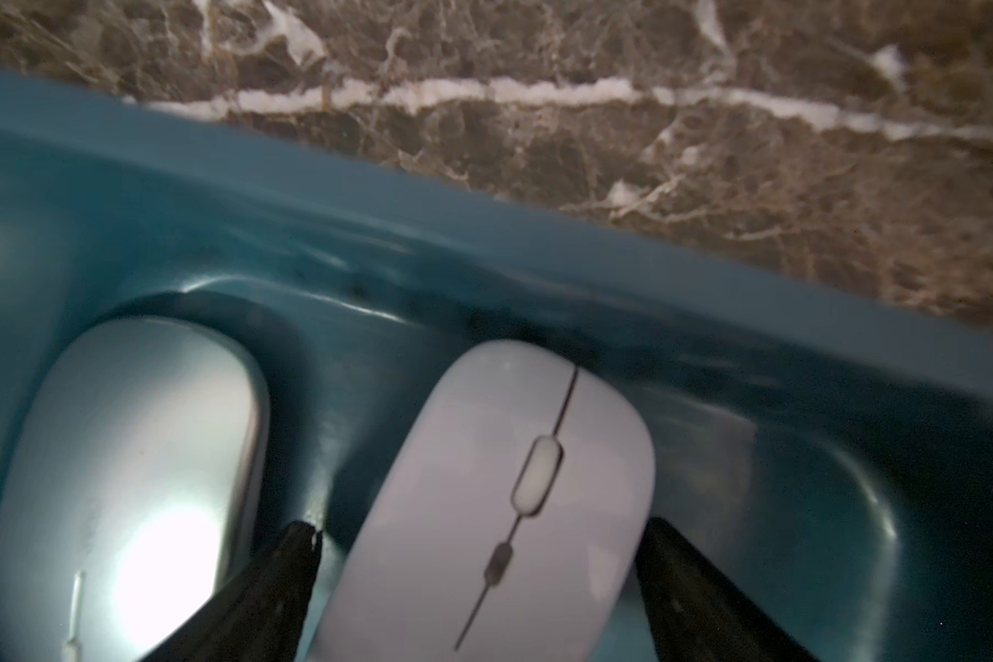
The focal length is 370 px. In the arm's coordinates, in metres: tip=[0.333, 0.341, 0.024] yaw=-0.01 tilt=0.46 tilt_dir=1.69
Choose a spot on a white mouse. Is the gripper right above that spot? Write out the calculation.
White mouse: at (496, 503)
Spot straight below the gripper: (473, 543)
Offset right in the image ≈ 0.006 m
Offset up in the image ≈ 0.018 m
Image right, in the arm's axes = (cos(yaw), sin(yaw)) = (cos(-0.01), sin(-0.01)) = (1.000, -0.010)
Image up, in the arm's axes = (-sin(yaw), cos(yaw)) = (0.010, 1.000)
Move = offset right × image right + offset up × image up = 0.006 × (1.000, -0.010) + 0.018 × (0.010, 1.000) = (0.006, 0.018) m
New position = tip + move = (0.333, 0.341) + (0.006, 0.018) = (0.339, 0.359) m
Distance to move = √(0.006² + 0.018²) = 0.019 m
Lined up (within 0.02 m)? 0.019 < 0.02, so yes
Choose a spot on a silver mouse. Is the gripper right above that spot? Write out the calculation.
Silver mouse: at (129, 486)
Spot straight below the gripper: (473, 543)
Offset right in the image ≈ -0.078 m
Offset up in the image ≈ 0.017 m
Image right, in the arm's axes = (cos(yaw), sin(yaw)) = (cos(-0.01), sin(-0.01)) = (1.000, -0.010)
Image up, in the arm's axes = (-sin(yaw), cos(yaw)) = (0.010, 1.000)
Move = offset right × image right + offset up × image up = -0.078 × (1.000, -0.010) + 0.017 × (0.010, 1.000) = (-0.078, 0.018) m
New position = tip + move = (0.333, 0.341) + (-0.078, 0.018) = (0.255, 0.359) m
Distance to move = √((-0.078)² + 0.018²) = 0.080 m
Lined up (within 0.02 m)? 0.080 ≥ 0.02, so no
